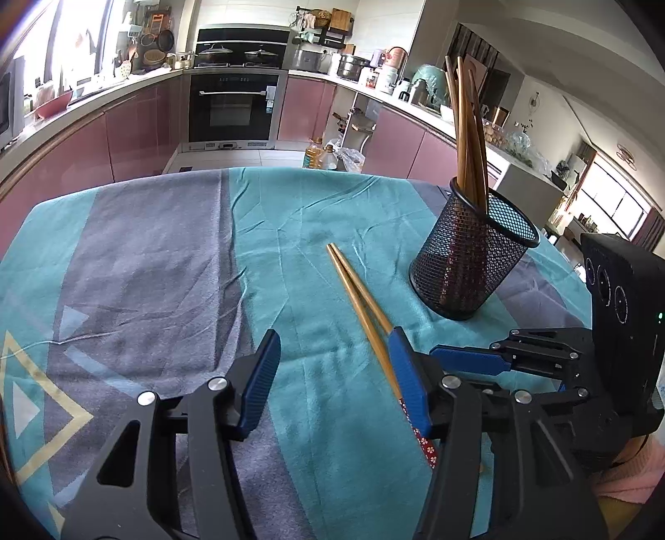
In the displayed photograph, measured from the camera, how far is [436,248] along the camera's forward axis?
7.83 inches

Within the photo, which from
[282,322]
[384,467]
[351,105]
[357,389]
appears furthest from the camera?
[351,105]

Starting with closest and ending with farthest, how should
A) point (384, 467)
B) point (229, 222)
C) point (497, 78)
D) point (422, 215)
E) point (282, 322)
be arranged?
point (384, 467), point (282, 322), point (229, 222), point (422, 215), point (497, 78)

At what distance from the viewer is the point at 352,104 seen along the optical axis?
4.902 feet

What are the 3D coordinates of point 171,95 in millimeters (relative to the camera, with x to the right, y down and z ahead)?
(-1268, -1349, 1331)

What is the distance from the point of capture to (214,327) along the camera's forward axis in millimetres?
148

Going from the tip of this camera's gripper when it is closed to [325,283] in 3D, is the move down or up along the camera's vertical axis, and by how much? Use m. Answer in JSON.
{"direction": "up", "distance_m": 0.023}

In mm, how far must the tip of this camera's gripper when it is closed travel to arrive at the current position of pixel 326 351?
35

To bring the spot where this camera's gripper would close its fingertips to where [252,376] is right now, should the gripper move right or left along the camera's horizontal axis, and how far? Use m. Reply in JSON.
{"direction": "left", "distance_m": 0.029}

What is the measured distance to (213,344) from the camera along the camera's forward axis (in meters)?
0.141

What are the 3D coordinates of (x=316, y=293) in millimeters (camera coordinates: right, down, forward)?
(-14, 18, 192)

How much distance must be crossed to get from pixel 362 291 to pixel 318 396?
0.092 m

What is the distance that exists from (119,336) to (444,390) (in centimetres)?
18.6

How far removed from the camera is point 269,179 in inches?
10.89

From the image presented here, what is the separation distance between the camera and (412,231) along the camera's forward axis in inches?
11.38

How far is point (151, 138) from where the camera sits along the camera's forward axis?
1100 millimetres

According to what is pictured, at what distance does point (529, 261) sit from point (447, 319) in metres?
0.256

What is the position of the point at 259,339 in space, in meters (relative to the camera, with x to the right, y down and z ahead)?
(-0.047, 0.045, 0.153)

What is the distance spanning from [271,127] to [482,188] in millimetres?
2297

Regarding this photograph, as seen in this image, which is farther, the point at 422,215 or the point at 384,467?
the point at 422,215

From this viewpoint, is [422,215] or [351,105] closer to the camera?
[422,215]

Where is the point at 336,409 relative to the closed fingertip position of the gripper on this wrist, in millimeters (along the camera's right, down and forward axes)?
(1, 47, 3)

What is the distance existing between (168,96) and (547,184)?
7.670 ft

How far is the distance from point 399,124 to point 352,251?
1104 mm

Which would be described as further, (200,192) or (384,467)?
(200,192)

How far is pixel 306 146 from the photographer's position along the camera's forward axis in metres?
2.251

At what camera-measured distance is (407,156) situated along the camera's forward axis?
1044 mm
